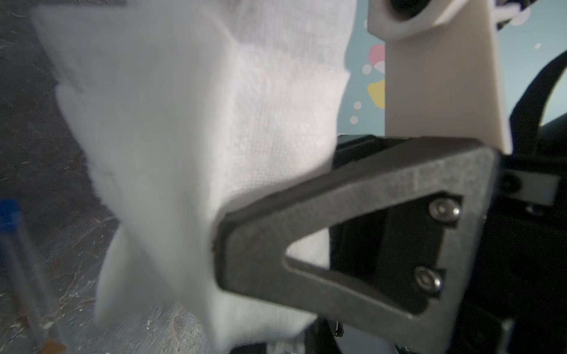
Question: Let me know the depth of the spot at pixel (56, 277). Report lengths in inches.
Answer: 6.3in.

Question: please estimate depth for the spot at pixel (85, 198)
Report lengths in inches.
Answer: 7.6in.

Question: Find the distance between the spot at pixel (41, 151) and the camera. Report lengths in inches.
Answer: 7.1in.

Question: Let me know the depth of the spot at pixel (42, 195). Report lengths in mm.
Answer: 171mm.

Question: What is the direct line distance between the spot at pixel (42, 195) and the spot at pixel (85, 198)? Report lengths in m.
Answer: 0.027m.

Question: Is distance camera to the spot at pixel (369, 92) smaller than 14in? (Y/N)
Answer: N.

